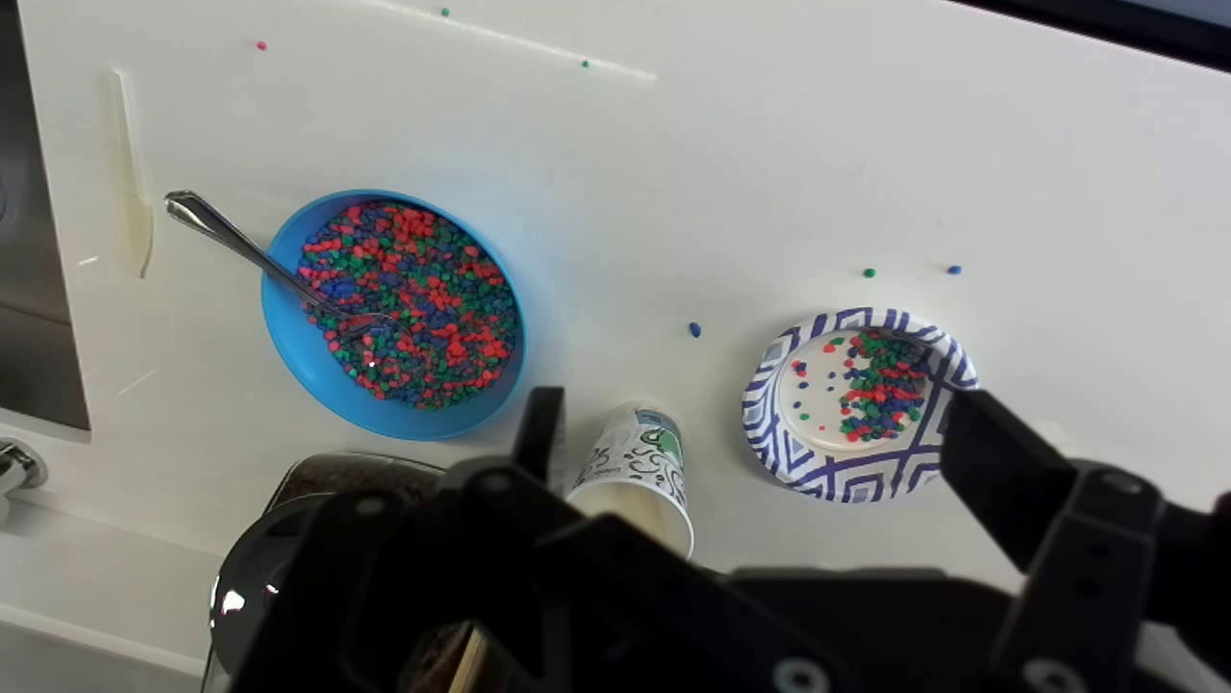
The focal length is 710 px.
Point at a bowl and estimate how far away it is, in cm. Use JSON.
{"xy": [299, 337], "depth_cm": 48.4}
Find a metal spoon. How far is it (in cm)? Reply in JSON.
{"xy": [227, 231], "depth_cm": 42.2}
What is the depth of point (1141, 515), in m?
0.108
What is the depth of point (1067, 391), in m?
0.479
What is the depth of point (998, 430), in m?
0.139
